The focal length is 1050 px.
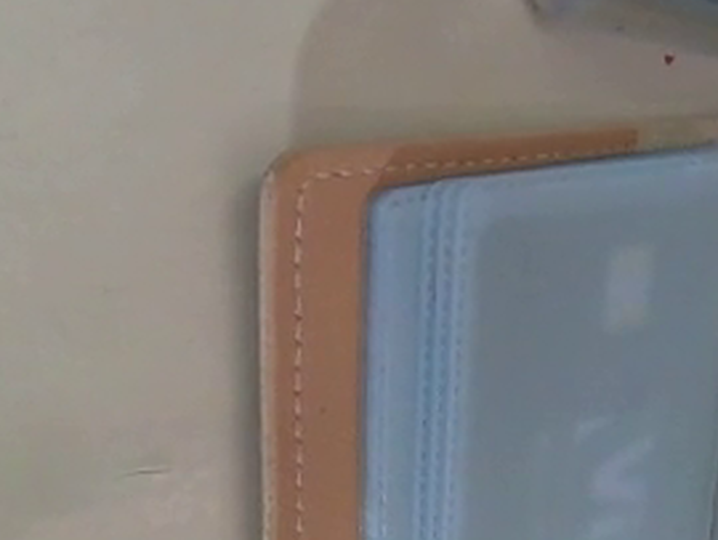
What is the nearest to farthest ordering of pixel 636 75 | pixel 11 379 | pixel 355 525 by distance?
pixel 11 379 < pixel 355 525 < pixel 636 75

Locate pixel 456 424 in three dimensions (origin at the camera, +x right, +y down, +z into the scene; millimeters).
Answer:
(12, 19, 128)

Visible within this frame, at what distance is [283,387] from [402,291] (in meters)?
0.018

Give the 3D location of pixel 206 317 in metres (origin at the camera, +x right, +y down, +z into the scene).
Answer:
(-0.017, 0.005, 0.116)

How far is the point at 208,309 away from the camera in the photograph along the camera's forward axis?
4.58 inches

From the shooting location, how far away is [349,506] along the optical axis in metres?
0.126

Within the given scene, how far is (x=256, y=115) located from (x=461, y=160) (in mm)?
28

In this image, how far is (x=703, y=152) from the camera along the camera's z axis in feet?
0.486

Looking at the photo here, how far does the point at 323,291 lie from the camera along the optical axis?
120 millimetres

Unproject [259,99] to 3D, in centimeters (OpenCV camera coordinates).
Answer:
(-1.1, -1.8, 11.5)

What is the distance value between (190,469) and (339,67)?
0.160ft

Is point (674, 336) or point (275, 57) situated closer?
point (275, 57)

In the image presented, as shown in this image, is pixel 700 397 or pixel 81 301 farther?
pixel 700 397

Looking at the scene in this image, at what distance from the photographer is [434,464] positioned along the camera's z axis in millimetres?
128

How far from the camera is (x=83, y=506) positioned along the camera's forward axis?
112 millimetres

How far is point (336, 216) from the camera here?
0.391ft

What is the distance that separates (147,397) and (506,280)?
4.5 cm

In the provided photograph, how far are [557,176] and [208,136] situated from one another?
44 millimetres

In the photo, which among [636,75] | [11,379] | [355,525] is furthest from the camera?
[636,75]

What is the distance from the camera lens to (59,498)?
11.0 centimetres

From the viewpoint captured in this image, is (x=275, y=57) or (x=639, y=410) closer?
(x=275, y=57)

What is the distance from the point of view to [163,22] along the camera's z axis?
10.8cm

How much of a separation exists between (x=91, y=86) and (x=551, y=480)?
0.254 feet
